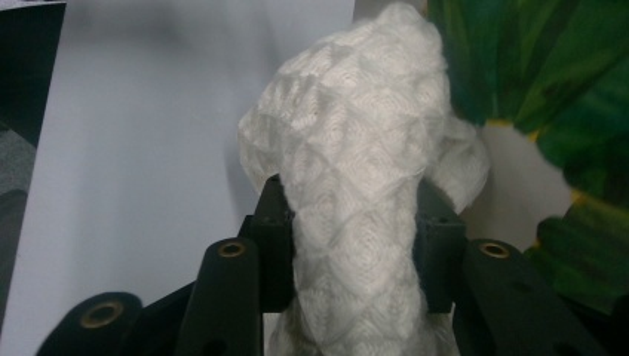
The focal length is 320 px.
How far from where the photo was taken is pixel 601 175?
2.81 inches

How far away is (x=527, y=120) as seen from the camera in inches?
3.27

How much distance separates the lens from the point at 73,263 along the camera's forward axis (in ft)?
0.436

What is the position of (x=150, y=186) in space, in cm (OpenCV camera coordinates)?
(-7.6, 0.4, 15.1)

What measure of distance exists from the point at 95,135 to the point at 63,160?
19mm

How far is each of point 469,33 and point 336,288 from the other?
0.076m

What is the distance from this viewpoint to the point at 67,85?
0.591 ft

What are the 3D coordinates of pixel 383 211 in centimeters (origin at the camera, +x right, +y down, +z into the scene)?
(1.5, 0.7, 7.0)

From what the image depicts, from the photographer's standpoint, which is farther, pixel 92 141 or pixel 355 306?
pixel 92 141

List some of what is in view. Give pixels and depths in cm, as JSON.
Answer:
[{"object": "quilted white cloth", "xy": [356, 171], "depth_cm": 7.0}]

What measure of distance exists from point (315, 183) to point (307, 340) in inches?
1.45

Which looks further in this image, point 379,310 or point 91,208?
point 91,208

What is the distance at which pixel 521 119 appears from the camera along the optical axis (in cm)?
8.4

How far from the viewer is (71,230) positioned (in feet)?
0.457

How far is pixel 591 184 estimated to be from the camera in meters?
0.074

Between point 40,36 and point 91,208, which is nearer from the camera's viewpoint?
point 91,208

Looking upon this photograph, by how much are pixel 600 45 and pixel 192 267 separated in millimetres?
142

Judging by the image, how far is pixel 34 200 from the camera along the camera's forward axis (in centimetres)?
14.6
